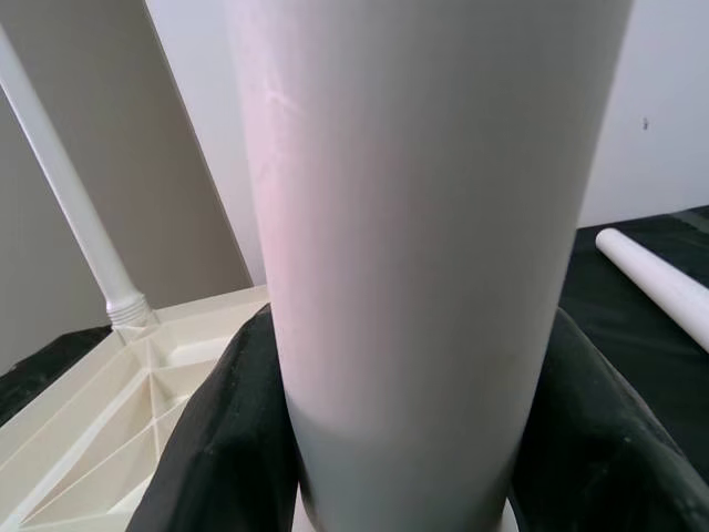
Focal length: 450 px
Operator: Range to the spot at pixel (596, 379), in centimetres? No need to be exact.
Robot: 6 cm.
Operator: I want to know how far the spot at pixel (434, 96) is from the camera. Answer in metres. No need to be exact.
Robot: 0.04 m.
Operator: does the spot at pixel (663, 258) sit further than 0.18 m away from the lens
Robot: Yes.
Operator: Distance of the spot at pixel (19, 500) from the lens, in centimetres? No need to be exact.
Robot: 32 cm.
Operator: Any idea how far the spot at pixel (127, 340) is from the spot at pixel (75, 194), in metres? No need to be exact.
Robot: 0.18 m.
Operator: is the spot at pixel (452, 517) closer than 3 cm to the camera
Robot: No.
